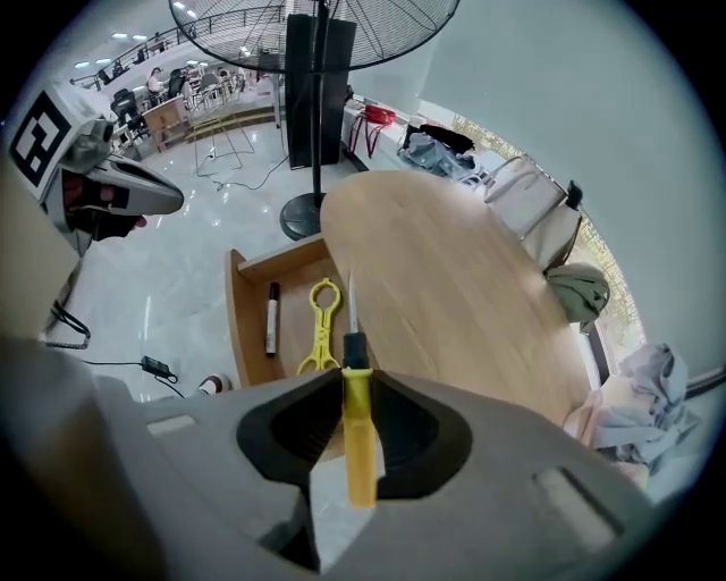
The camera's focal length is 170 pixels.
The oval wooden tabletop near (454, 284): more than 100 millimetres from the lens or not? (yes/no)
Yes
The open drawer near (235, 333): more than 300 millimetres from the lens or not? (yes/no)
No
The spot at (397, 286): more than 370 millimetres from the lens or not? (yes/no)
No
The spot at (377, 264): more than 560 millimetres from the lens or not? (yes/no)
No
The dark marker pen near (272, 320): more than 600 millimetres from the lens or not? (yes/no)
No
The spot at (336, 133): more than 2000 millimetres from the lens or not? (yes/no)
No
